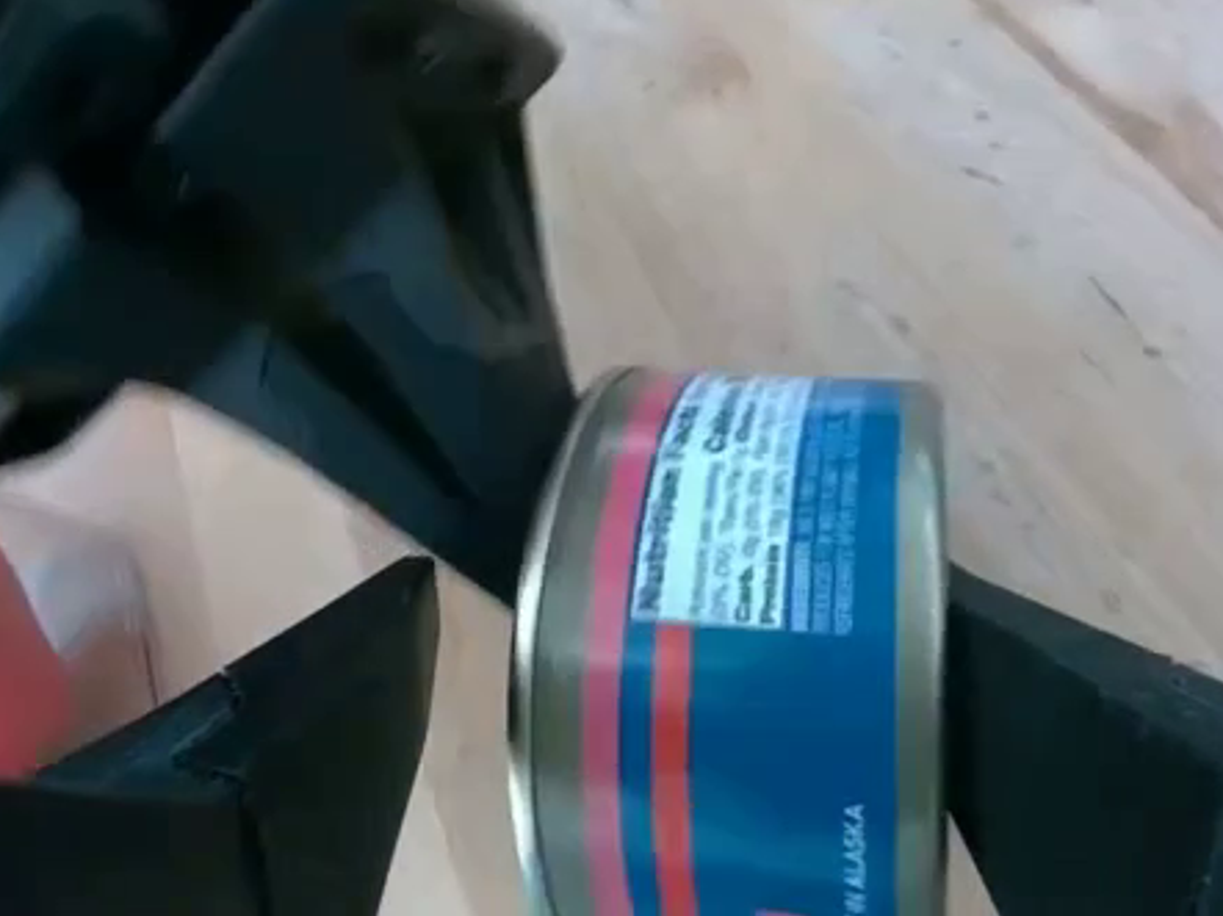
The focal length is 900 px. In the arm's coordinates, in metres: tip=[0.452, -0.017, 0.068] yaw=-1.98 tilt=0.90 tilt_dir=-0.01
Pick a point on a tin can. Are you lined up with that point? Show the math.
Tin can: at (737, 568)
Where the gripper would land if it went straight down: (787, 675)
Error right in the image ≈ 0.014 m, after correcting for the viewing angle (in raw pixels, the point is left of the landing spot)
Error up in the image ≈ -0.005 m, after correcting for the viewing angle (in raw pixels, the point is above the landing spot)
Image right, in the arm's axes = (cos(yaw), sin(yaw)) = (cos(-1.98), sin(-1.98)) = (-0.398, -0.917)
Image up, in the arm's axes = (-sin(yaw), cos(yaw)) = (0.917, -0.398)
Move = error right × image right + error up × image up = 0.014 × (-0.398, -0.917) + (-0.005) × (0.917, -0.398) = (-0.010, -0.011) m
New position = tip + move = (0.452, -0.017) + (-0.010, -0.011) = (0.442, -0.028) m
Length of the move = √((-0.010)² + (-0.011)²) = 0.015 m
Lined up (within 0.02 m)? 0.015 < 0.02, so yes
